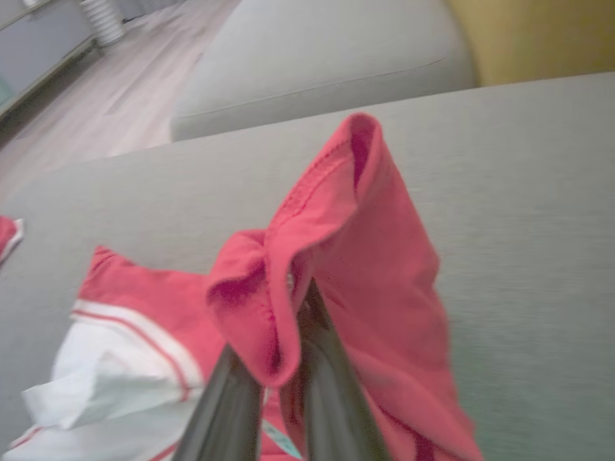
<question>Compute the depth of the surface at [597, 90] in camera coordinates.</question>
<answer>approximately 0.328m</answer>
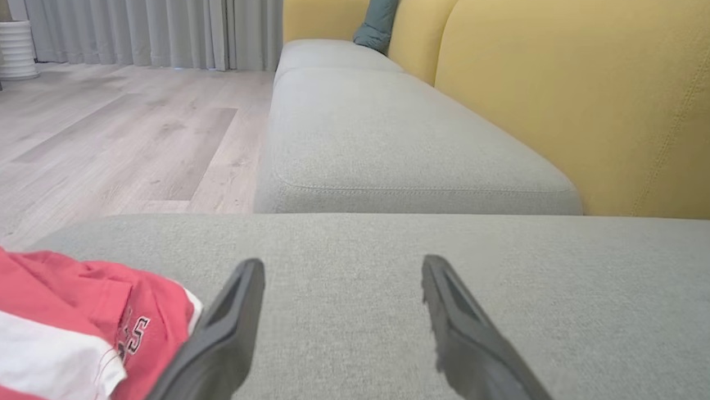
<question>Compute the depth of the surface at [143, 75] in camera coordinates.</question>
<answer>approximately 3.093m</answer>
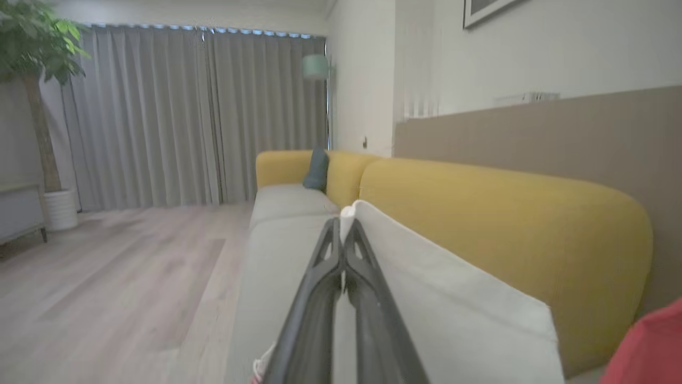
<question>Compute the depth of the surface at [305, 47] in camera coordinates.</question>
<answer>approximately 3.354m</answer>
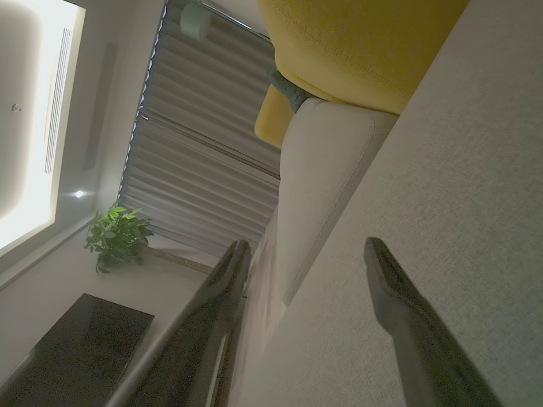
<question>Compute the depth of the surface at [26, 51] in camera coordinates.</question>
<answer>approximately 2.447m</answer>
